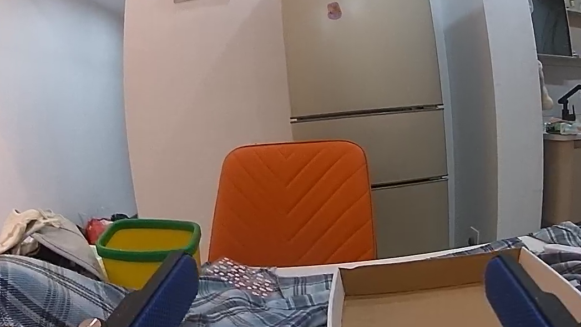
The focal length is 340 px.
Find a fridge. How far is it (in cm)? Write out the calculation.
Position in the image: (357, 19)
Edges: (288, 85), (438, 73)
Apparent size = √((438 − 288)² + (85 − 73)²) = 150 px
Actual size ≈ 51.0 cm
Distance from the camera = focal length × actual size ÷ apparent size = 340 × 51.0 ÷ 150 = 115.6 cm
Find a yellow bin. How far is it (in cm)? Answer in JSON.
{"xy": [144, 239], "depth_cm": 41.7}
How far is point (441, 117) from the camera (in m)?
1.13
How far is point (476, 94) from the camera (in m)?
1.37
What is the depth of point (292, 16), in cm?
106.3
